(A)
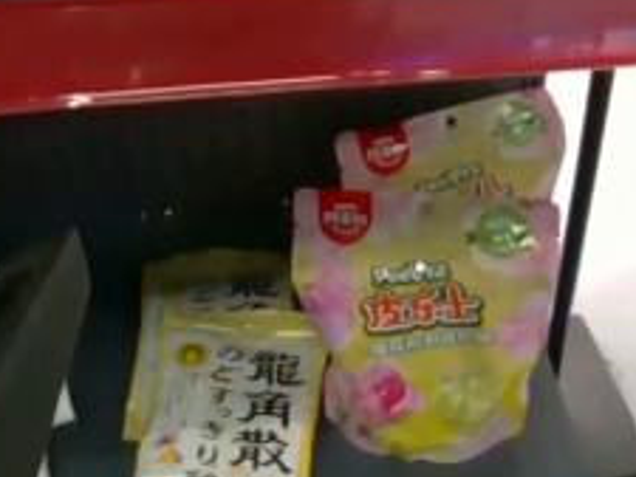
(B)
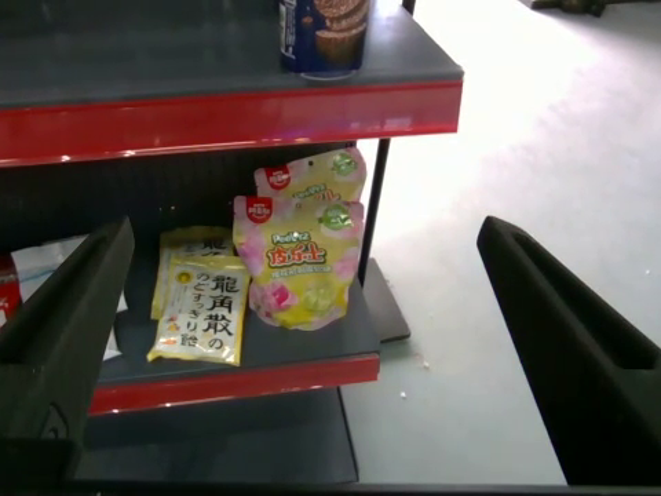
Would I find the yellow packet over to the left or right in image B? left
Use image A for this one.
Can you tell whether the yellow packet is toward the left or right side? right
